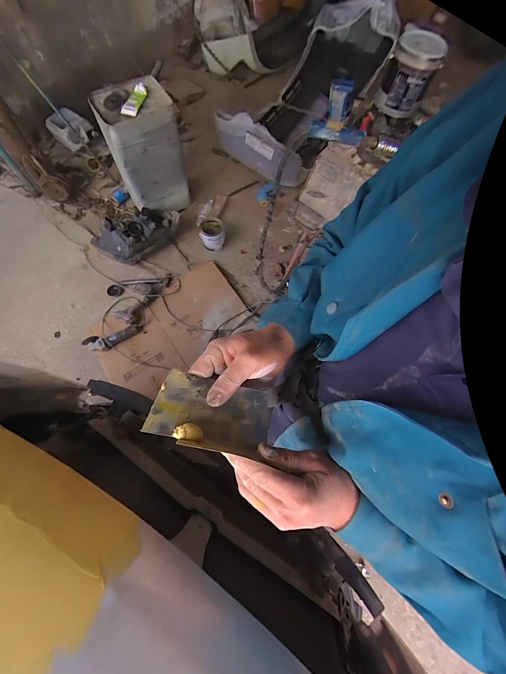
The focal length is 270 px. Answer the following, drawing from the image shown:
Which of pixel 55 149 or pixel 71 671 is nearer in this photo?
pixel 71 671

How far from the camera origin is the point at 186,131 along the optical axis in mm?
2085

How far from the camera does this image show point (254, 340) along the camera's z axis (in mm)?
337

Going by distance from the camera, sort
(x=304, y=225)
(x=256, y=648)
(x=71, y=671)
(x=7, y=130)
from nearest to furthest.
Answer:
(x=71, y=671) → (x=256, y=648) → (x=304, y=225) → (x=7, y=130)

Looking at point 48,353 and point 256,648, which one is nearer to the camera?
point 256,648

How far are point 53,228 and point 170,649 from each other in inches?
87.91

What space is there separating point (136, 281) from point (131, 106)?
883 millimetres

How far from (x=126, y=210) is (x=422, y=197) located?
206.6cm

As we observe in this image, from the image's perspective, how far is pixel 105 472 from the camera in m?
0.605

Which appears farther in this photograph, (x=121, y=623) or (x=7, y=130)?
(x=7, y=130)

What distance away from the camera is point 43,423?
2.135 ft

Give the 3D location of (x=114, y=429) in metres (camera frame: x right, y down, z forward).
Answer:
(-0.371, 0.247, 0.718)

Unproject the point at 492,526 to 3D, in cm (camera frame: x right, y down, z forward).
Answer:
(16.5, 13.1, 18.5)

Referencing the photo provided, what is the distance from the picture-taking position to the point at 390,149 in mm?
868

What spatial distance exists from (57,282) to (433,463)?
2.026 metres

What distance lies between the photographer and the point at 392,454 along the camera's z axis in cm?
24.3

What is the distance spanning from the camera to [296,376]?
15.38 inches

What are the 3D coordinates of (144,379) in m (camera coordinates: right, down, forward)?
(-0.611, 0.241, 1.503)

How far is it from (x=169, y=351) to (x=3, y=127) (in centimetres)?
153.4

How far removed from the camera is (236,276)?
175.5cm

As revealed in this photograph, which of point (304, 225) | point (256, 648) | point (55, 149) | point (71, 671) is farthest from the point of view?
point (55, 149)

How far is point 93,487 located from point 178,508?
293 millimetres

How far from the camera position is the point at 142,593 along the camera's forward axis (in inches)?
12.45
